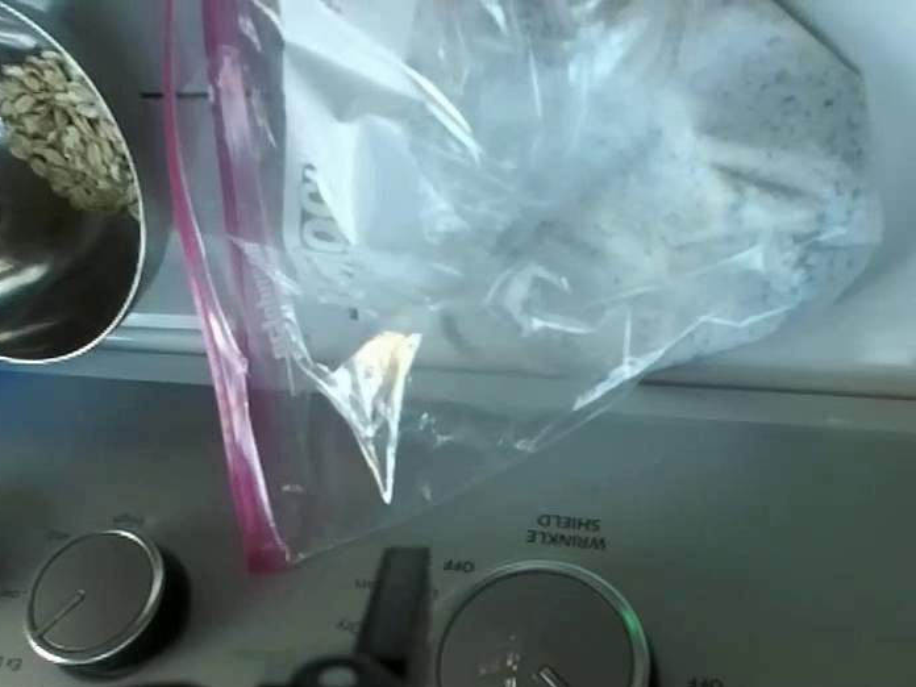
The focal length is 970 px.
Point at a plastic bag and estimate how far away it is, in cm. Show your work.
Location: (523, 195)
Edges: (192, 287), (876, 205)
Size in the image = √((876 − 192)² + (287 − 205)²) = 689 px
Real size ≈ 21.3 cm
Depth = focal length × real size / size in the image = 970 × 21.3 / 689 = 30.0 cm
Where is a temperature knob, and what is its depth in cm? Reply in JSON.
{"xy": [540, 669], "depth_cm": 27.8}
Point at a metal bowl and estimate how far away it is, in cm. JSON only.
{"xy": [13, 267], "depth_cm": 34.6}
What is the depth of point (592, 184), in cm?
30.7
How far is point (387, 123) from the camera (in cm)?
27.3
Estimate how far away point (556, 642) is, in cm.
28.2
